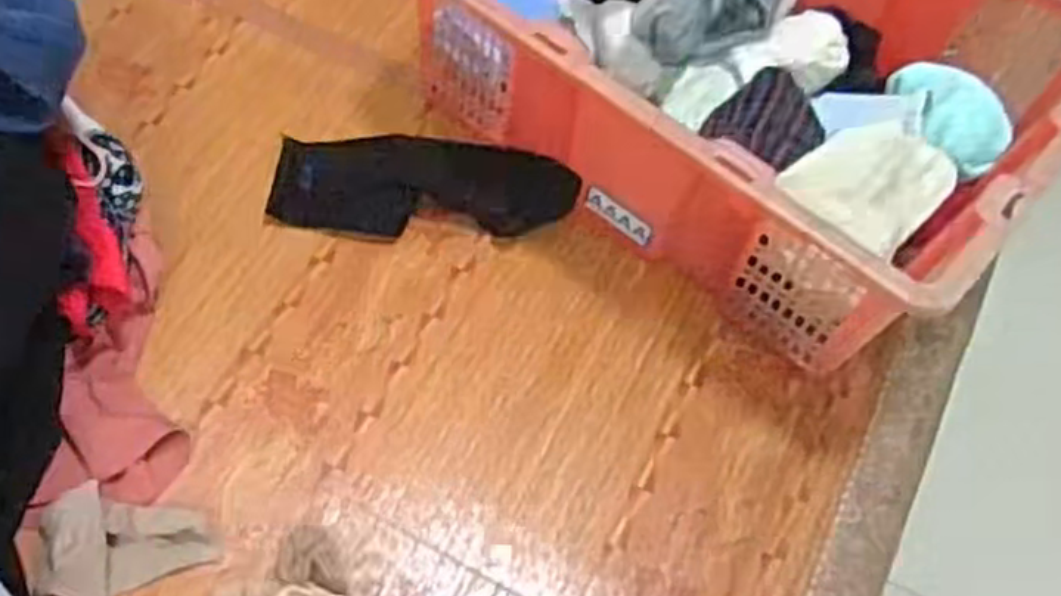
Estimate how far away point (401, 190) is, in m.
0.810
